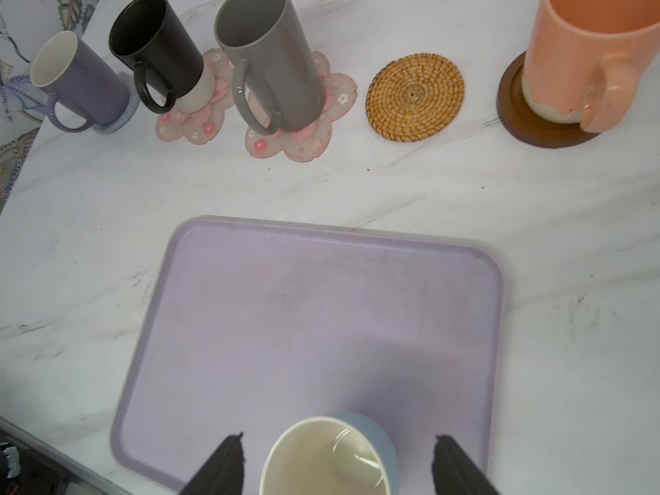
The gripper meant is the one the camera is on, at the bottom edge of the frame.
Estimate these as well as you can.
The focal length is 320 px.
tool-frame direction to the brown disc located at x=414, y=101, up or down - Up
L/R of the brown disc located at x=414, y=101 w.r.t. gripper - Right
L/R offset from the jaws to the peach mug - 6.8 inches right
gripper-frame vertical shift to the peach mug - 4.9 inches up
